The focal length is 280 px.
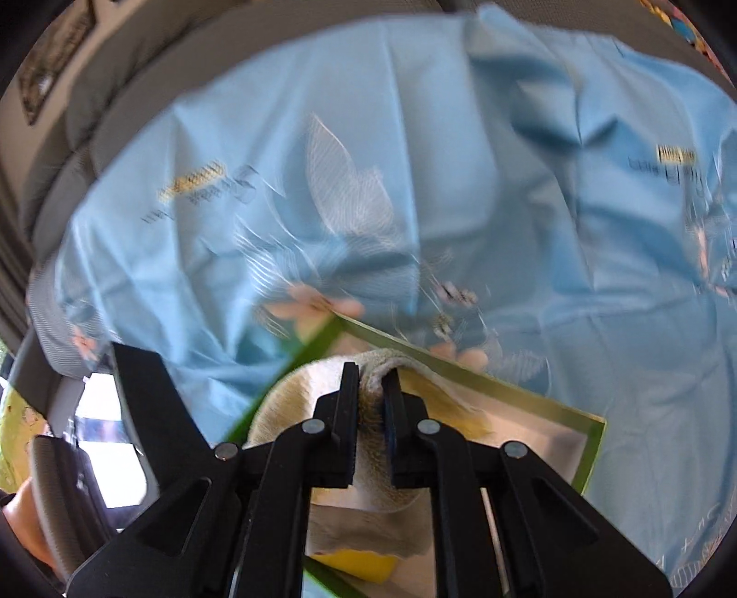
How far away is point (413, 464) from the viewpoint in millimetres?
65

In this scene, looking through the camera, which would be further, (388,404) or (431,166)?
(431,166)

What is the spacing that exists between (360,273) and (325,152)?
0.340 feet

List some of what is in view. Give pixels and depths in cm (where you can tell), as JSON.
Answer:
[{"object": "box", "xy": [590, 451], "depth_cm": 14.0}, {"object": "towel", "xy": [295, 391]}, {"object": "grey sofa", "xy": [69, 138]}]

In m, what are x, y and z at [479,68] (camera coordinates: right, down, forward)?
(0.093, -0.199, 0.167)

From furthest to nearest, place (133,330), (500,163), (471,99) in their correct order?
(133,330) > (500,163) > (471,99)

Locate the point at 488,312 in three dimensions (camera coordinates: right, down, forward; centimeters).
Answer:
(13.6, 1.3, 30.5)

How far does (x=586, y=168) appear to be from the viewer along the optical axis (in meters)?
0.203

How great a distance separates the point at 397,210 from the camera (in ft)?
0.661

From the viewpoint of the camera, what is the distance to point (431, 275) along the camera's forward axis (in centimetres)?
23.8

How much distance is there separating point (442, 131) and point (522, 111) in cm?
11.3

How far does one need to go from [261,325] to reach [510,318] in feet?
0.918

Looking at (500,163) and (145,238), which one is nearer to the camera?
(500,163)

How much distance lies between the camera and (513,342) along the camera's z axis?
0.295 meters

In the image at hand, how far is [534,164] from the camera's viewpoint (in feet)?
0.684

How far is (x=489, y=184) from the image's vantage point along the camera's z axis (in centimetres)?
18.7

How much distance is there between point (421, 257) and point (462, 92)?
5.41 inches

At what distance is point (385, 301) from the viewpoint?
0.265 meters
